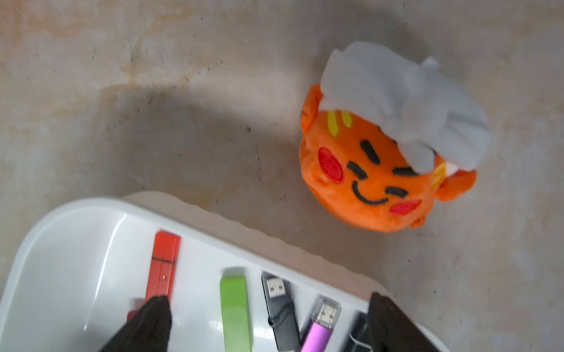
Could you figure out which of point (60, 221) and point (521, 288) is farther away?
point (521, 288)
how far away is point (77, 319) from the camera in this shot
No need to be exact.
around 21 cm
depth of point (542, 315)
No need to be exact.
around 23 cm
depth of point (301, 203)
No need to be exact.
around 21 cm
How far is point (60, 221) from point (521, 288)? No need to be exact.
around 30 cm
